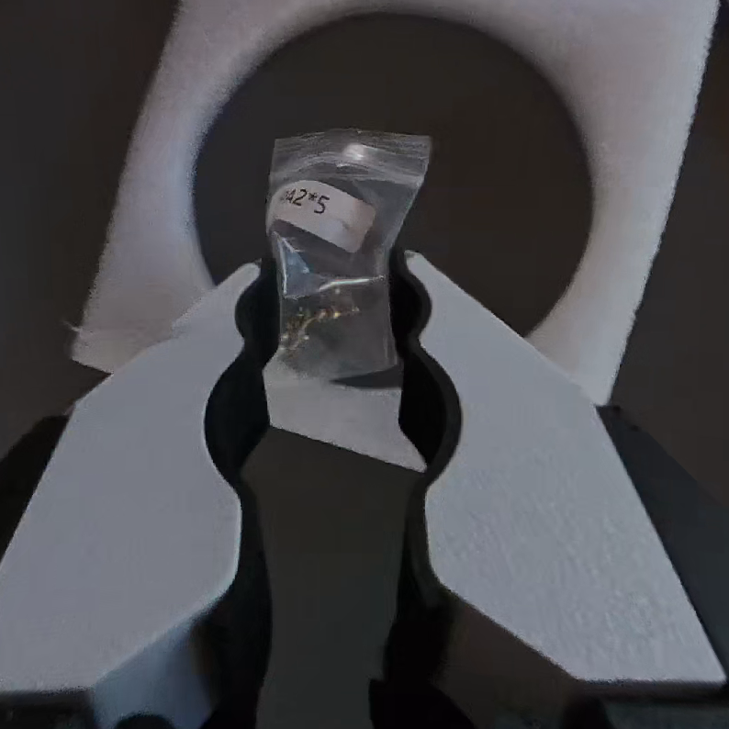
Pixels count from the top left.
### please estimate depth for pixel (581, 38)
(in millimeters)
158 millimeters

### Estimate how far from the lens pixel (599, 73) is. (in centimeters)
15.8 centimeters

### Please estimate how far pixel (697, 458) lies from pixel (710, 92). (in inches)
3.2 inches

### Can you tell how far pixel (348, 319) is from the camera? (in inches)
5.8 inches

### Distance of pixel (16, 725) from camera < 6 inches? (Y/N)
Y

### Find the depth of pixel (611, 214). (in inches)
6.2 inches

